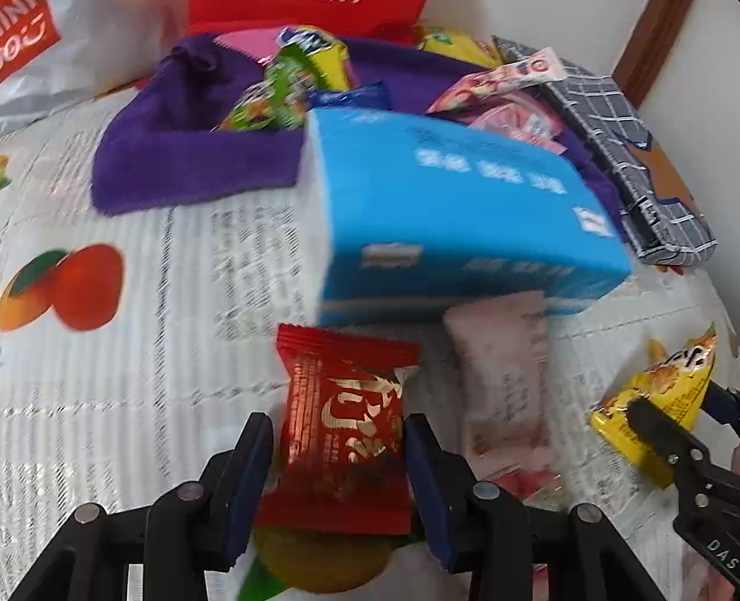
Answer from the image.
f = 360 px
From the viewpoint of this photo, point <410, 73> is 31.2 centimetres away.
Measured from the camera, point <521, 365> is 12.3 centimetres away.
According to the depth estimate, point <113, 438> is 10.2 centimetres from the camera.
